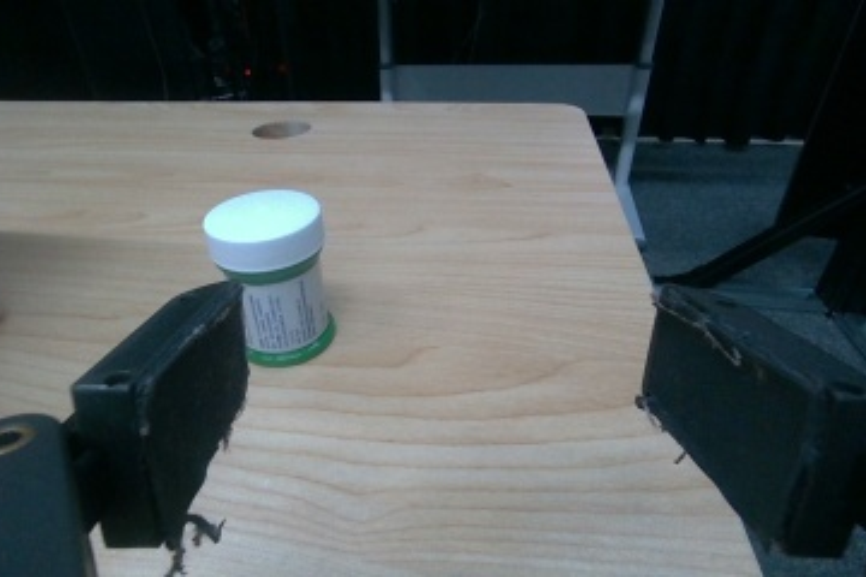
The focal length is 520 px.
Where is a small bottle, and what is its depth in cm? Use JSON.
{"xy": [265, 224], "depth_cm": 17.2}
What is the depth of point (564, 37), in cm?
158.8
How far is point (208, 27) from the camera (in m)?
1.547
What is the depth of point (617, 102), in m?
1.271
